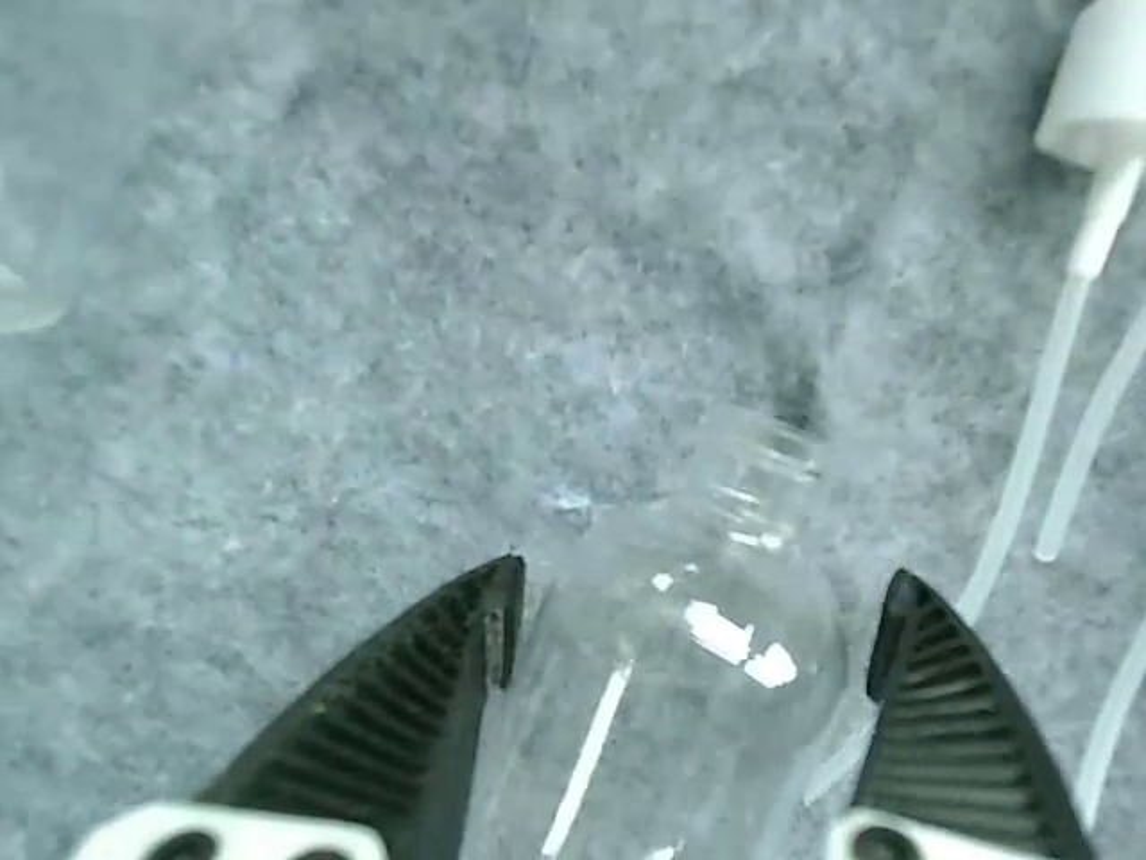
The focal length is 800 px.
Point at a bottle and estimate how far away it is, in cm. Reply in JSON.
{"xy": [677, 688], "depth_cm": 12.4}
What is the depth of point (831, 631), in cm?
13.4
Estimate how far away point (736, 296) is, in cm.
12.3
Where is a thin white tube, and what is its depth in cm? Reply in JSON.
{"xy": [1087, 447], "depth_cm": 13.1}
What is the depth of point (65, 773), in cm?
13.1
